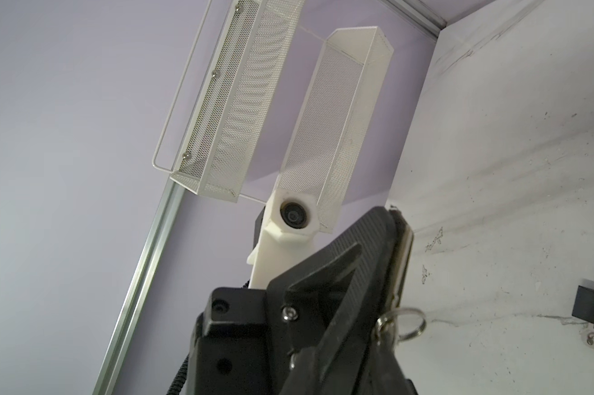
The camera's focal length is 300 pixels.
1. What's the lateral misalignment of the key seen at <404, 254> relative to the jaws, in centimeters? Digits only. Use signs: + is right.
2.3
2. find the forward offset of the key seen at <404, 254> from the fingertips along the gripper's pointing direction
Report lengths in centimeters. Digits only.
2.5
